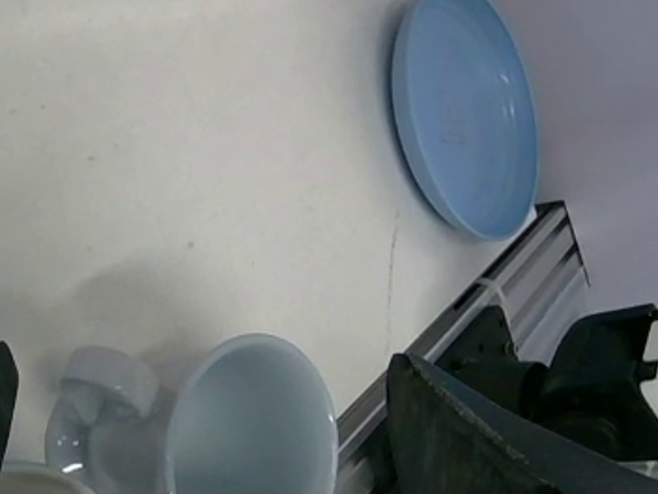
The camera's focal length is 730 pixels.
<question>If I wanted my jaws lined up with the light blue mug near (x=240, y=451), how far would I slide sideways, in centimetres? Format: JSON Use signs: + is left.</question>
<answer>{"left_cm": -1.1}</answer>
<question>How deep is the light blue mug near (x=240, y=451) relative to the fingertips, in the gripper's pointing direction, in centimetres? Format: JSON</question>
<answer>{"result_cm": 5.7}</answer>
